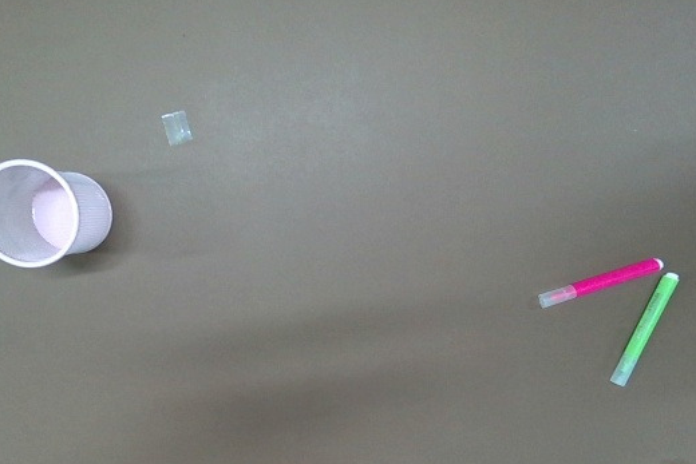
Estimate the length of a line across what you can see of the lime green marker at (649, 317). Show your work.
Physical size ≈ 13.2 cm
Endpoints: (617, 384), (672, 273)
Apparent size = sqrt((672 - 617)^2 + (384 - 273)^2) = 124 px
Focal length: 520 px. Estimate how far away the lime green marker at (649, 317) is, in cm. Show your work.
Depth = focal length * physical size / apparent size = 520 * 13.2 / 124 = 55.4 cm
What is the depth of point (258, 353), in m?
0.562
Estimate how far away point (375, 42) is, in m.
0.504
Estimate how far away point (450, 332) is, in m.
0.561
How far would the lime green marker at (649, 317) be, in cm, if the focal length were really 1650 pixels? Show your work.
Depth = focal length * physical size / apparent size = 1650 * 13.2 / 124 = 175.6 cm
